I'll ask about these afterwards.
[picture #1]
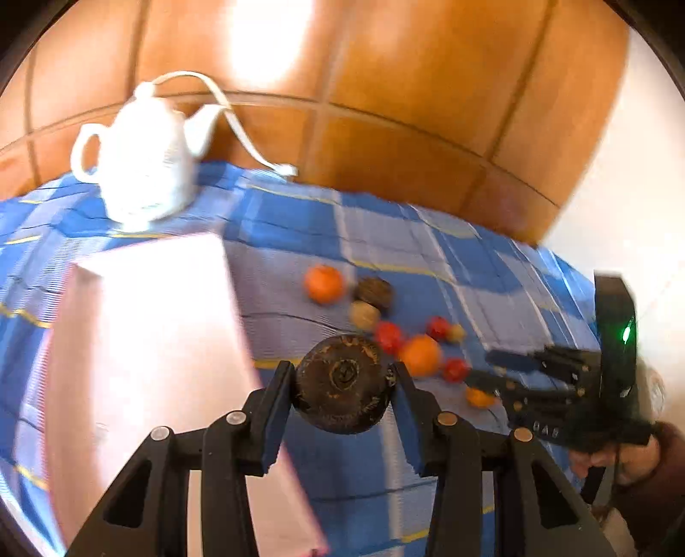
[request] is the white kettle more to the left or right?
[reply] Left.
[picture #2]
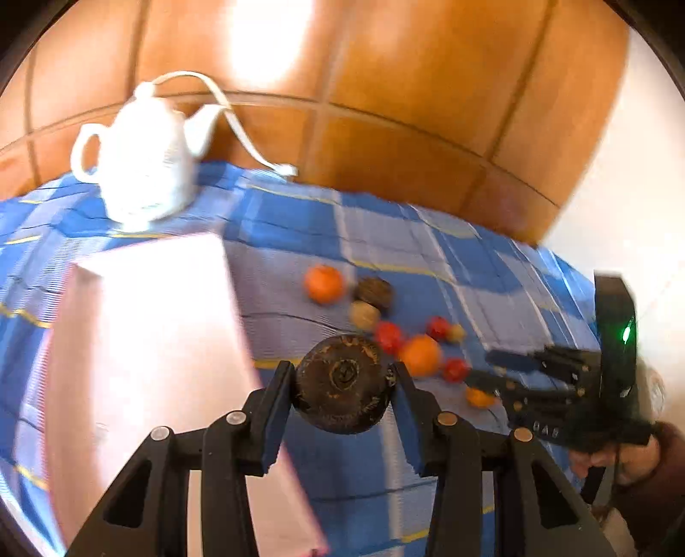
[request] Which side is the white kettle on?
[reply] Left.
